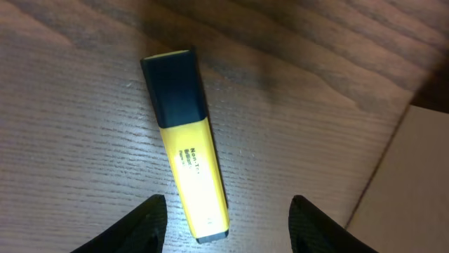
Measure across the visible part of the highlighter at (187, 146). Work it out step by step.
Actual size ≈ 2.4 cm
Edges: (166, 152), (212, 140)
Size in the image = √((212 - 166)² + (152 - 140)²) = 48 px
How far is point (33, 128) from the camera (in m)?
0.12
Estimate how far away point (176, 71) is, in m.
0.10
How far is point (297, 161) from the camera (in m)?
0.15
